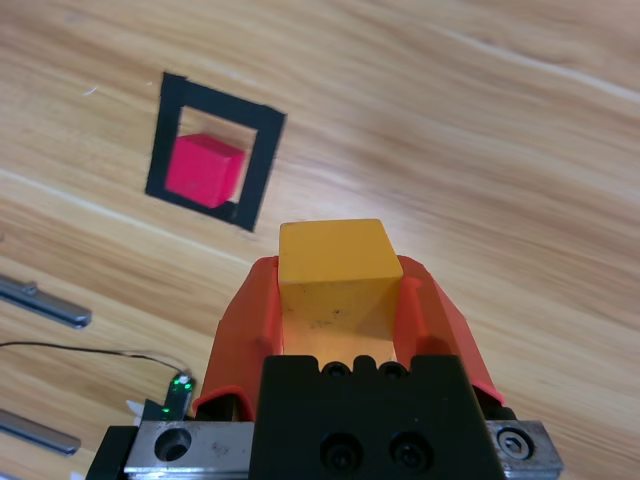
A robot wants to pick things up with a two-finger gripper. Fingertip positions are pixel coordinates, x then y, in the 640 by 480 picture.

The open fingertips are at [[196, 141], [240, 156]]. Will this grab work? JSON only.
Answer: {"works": false, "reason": "too_narrow"}

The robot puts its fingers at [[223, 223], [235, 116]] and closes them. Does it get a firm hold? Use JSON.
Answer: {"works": true}

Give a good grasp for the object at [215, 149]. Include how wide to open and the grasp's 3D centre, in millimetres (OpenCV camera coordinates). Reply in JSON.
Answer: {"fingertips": [[183, 126], [241, 206]], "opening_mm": 74, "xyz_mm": [-84, -64, 308]}

